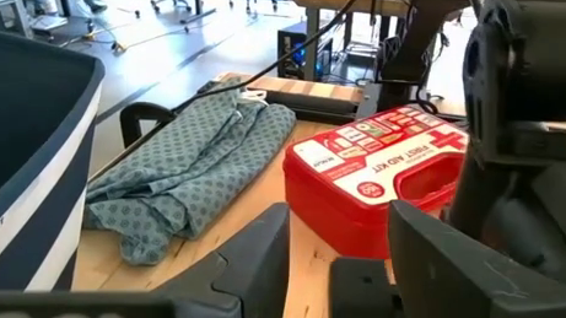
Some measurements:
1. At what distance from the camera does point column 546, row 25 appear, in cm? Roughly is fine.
16 centimetres
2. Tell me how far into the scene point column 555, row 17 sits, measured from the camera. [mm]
163 millimetres
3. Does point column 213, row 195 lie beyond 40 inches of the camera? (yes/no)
no
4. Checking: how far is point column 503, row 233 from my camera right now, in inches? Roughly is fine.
6 inches
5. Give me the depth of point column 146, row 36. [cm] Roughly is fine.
406 centimetres
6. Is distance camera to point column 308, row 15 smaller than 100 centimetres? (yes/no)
no
